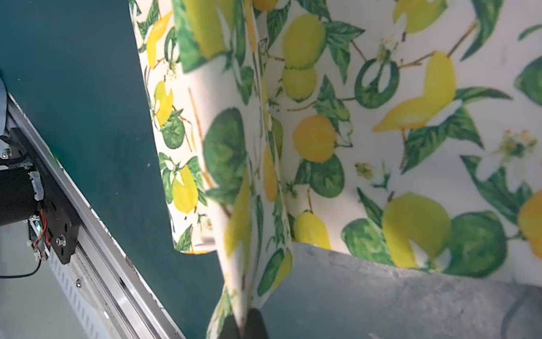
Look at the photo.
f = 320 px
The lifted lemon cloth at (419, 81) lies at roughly 13 cm from the camera.
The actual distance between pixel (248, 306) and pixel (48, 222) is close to 38 cm.
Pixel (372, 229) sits 15 cm from the camera.
